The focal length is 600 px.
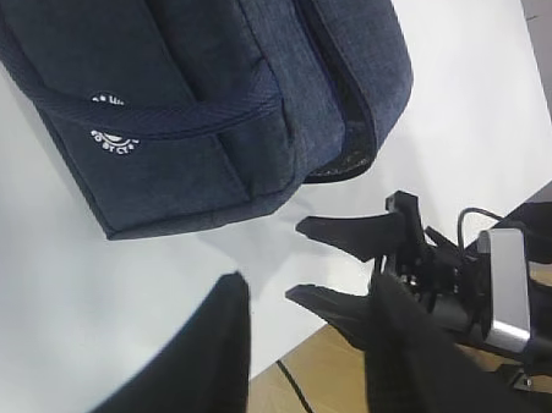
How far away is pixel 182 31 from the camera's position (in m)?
0.303

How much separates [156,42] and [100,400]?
24.7 centimetres

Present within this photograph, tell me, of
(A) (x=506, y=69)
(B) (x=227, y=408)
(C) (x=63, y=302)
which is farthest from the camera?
(A) (x=506, y=69)

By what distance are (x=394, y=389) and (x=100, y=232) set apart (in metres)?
0.364

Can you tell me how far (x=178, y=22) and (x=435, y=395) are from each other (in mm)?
263

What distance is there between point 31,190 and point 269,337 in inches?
9.04

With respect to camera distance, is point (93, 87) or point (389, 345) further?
point (93, 87)

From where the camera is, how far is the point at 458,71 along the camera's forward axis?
30.33 inches

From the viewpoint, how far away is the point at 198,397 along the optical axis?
78mm

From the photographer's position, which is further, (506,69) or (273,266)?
(506,69)

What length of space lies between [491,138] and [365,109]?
517 millimetres

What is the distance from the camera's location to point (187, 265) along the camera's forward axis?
18.68 inches

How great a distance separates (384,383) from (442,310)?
27.0 centimetres

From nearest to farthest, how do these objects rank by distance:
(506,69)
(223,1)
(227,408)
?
1. (227,408)
2. (223,1)
3. (506,69)

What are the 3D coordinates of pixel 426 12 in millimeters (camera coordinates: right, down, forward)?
(188, -243, 733)

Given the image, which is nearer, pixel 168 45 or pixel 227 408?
pixel 227 408

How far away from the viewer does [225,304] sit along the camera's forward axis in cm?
10.4

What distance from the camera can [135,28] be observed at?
12.15 inches

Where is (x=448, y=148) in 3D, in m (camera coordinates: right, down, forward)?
(0.214, -0.072, 0.736)

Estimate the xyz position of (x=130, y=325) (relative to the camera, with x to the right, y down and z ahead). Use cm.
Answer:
(-10.2, 8.3, 43.9)

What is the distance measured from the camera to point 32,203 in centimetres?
40.1

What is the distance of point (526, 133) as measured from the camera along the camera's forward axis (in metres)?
0.884

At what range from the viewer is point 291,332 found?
1.761 feet
